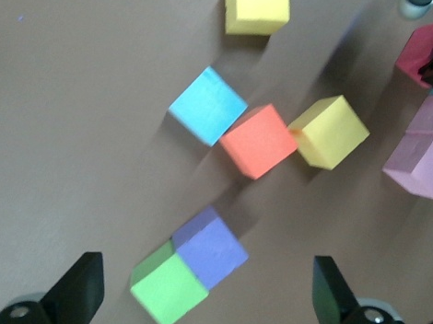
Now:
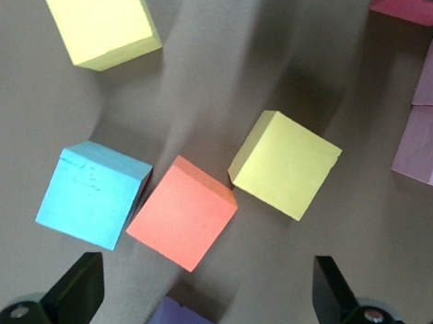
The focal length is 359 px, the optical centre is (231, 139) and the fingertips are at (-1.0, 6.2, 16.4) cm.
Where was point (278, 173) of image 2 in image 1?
[330, 133]
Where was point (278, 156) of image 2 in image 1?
[333, 123]
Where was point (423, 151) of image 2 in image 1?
[409, 158]
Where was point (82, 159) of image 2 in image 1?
[217, 78]
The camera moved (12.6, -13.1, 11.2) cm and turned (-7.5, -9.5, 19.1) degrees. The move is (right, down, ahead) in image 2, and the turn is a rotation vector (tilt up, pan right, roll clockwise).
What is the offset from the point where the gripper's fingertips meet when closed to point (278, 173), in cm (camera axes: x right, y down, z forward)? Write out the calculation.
Same point in image 1: (330, 133)
Lens distortion: small
Corrected for the turn = (330, 133) rotated by (7.5, 9.5, -19.1) degrees = (383, 39)
Disparity in y = 39 − 173 = -134 px
Pixels from centre = 39 − 139 = -100 px
Depth = (focal length × move down − pixels from centre × move ahead) / disparity = (359 × (-13.1) − (-100) × 11.2) / (-134) = (-4702.9 − (-1120)) / (-134) = -3582.9 / (-134) = 26.7 cm
Right of the camera = (x − centre x) × depth / focal length = (278 − 231) × 26.7 / 359 = 3.5 cm
Down from the camera = (y − centre y) × depth / focal length = (173 − 139) × 26.7 / 359 = 2.5 cm
Offset = (right, down, depth) − fingertips = (3.5, 2.5, 26.7) − (-1.0, 6.2, 16.4) = (4.5, -3.7, 10.3) cm
Would the fingertips close on that exact spot? no
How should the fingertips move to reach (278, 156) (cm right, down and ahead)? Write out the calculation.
Same point in image 1: (333, 123)
Lens distortion: small
Corrected for the turn = (333, 123) rotated by (7.5, 9.5, -19.1) degrees = (383, 28)
Disparity in y = 28 − 156 = -128 px
Pixels from centre = 28 − 139 = -111 px
Depth = (focal length × move down − pixels from centre × move ahead) / disparity = (359 × (-13.1) − (-111) × 11.2) / (-128) = (-4702.9 − (-1243.2)) / (-128) = -3459.7 / (-128) = 27.0 cm
Right of the camera = (x − centre x) × depth / focal length = (278 − 231) × 27.0 / 359 = 3.5 cm
Down from the camera = (y − centre y) × depth / focal length = (156 − 139) × 27.0 / 359 = 1.3 cm
Offset = (right, down, depth) − fingertips = (3.5, 1.3, 27.0) − (-1.0, 6.2, 16.4) = (4.5, -4.9, 10.6) cm
Would the fingertips close on that exact spot? no
